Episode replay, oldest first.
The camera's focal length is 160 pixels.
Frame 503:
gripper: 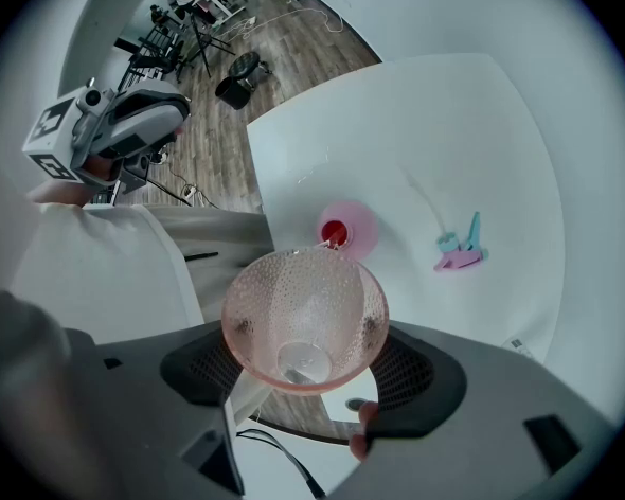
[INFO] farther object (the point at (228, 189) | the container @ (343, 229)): point at (228, 189)
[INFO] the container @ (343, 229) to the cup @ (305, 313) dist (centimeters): 6.6
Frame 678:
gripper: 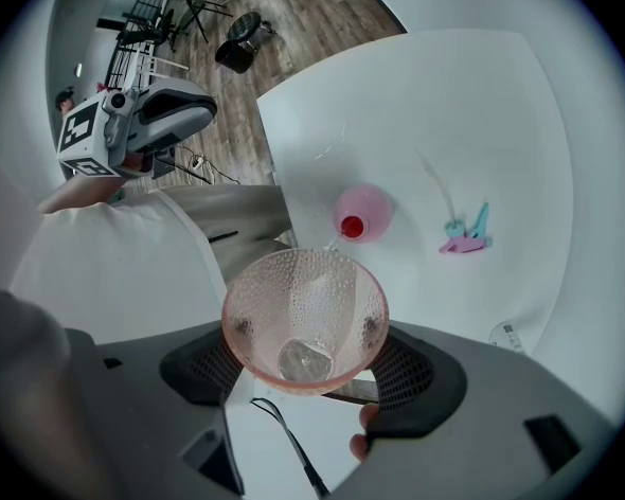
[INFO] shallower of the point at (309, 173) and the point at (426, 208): point at (426, 208)
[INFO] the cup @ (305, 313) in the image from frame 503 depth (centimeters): 10.2
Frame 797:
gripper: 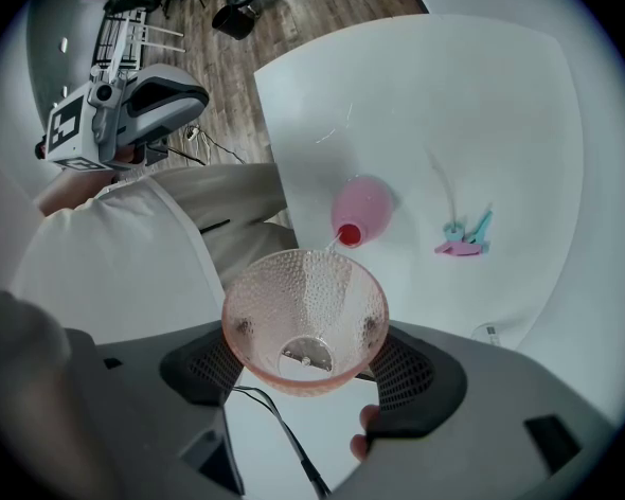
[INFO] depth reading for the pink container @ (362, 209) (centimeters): 14.3
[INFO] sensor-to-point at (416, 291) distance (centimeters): 28.8
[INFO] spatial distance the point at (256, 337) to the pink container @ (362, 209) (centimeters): 13.5
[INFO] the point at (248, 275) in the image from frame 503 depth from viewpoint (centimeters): 8.3
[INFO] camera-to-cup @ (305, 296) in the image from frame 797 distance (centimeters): 10.4
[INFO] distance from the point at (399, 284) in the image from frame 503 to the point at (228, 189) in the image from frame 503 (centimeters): 153.7
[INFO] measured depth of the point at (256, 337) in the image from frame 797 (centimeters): 9.4
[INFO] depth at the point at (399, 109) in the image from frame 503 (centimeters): 19.8
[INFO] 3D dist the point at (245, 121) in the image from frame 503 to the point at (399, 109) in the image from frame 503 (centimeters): 155.3
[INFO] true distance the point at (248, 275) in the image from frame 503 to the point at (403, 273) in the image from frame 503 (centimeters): 24.1
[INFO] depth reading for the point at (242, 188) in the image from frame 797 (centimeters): 30.9
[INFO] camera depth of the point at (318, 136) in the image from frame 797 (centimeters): 23.0
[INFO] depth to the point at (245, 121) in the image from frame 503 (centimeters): 116.1
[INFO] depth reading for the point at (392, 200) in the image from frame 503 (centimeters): 23.1
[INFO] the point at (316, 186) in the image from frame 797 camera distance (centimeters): 27.5
